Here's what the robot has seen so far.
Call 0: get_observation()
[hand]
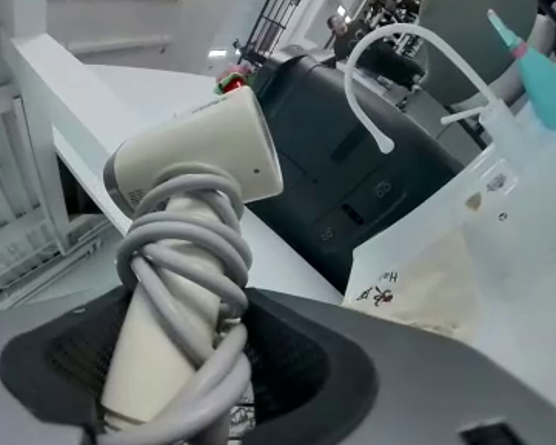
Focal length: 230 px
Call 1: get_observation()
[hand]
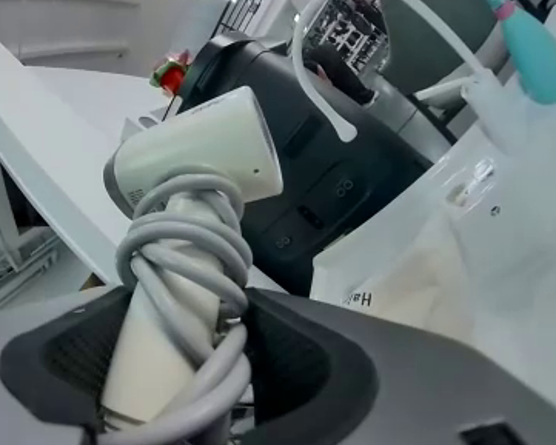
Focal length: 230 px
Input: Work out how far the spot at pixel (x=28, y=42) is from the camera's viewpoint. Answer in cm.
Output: 161.7 centimeters
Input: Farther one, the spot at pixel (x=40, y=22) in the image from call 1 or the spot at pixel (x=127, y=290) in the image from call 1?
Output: the spot at pixel (x=40, y=22) in the image from call 1
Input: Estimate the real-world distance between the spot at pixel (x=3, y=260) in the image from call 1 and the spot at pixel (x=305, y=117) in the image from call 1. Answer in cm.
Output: 412.6 centimeters
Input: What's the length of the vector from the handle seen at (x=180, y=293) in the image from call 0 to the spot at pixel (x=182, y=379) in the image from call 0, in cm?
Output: 3.3 centimeters
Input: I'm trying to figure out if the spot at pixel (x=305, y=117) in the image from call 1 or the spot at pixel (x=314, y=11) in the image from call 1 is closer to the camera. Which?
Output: the spot at pixel (x=314, y=11) in the image from call 1
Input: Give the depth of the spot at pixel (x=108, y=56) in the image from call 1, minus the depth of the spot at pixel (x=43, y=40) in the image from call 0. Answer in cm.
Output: 295.5 centimeters
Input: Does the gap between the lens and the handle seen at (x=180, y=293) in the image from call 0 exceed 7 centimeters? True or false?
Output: true
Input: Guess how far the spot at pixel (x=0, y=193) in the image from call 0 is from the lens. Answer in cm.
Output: 124.5 centimeters
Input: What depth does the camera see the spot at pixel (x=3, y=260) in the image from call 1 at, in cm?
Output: 183.1 centimeters
